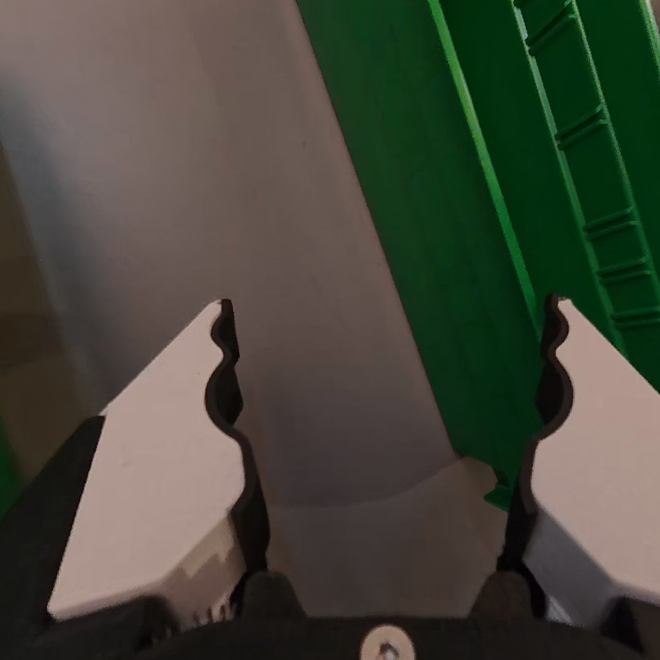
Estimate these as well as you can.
### How far into the scene is the surface at (376, 510), counting from the camera (cm)? Just the number.
21.9

### How far into the scene is the surface at (258, 313), counting from the camera (cm)? Just the number.
21.2

### How far into the scene is the surface at (63, 396), counting from the camera (cm)? Just the number.
18.8

### How far into the scene is the surface at (159, 437), counting from the camera (cm)? Just the number.
8.6

### How far into the scene is the surface at (214, 22), counting from the camera (cm)? Just the number.
22.0

### How far into the scene is the surface at (98, 33), counting from the camera (cm)? Just the number.
20.5

### What's the depth to the surface at (146, 191) (cm)? Just the number.
20.4

### what is distance between the surface at (376, 510) and the surface at (63, 396)
In cm, please. Just the number.
14.2

